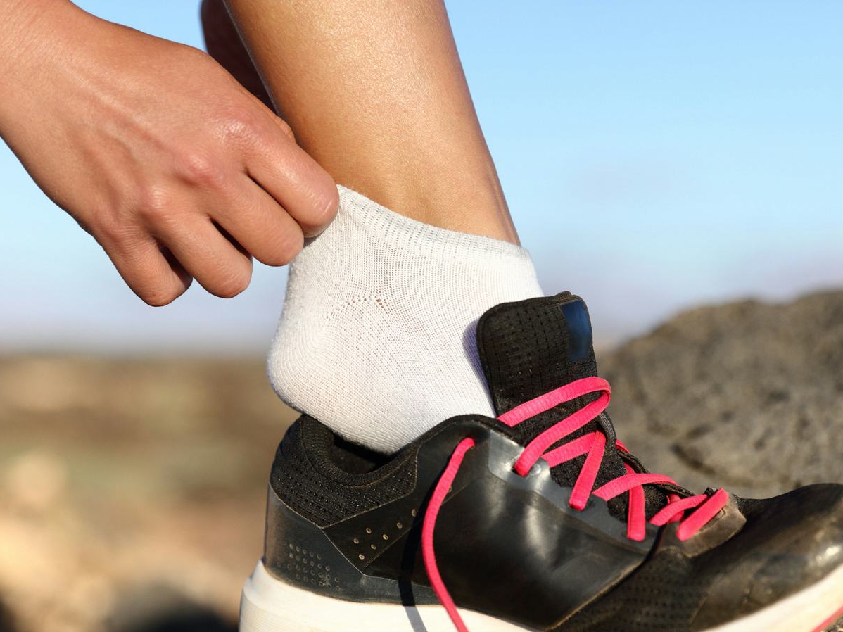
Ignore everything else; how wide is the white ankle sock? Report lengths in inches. 4.0 inches
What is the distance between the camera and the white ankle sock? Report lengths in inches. 21.9 inches
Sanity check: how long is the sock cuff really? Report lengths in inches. 3.3 inches
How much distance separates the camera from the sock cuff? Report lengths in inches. 21.9 inches
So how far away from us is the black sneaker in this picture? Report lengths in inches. 20.0 inches
